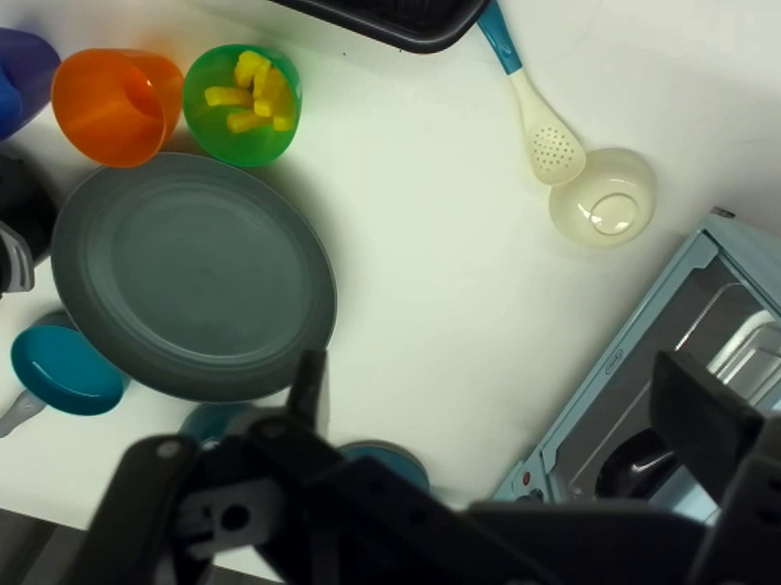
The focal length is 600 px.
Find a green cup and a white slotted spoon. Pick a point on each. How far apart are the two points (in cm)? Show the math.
Green cup: pixel (240, 145), depth: about 42.3 cm
White slotted spoon: pixel (552, 151), depth: about 44.8 cm
Gap across the image: about 22.9 cm
Depth gap = 44.8 - 42.3 = 2.5 cm
Total distance = sqrt(gap across the image^2 + depth gap^2) = sqrt(22.9^2 + 2.5^2) = 23.0 cm
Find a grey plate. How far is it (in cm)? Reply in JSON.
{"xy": [195, 267], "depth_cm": 55.1}
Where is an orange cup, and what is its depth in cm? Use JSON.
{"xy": [108, 106], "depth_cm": 45.1}
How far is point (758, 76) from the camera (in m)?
0.41
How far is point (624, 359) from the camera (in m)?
0.47
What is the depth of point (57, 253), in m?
0.52
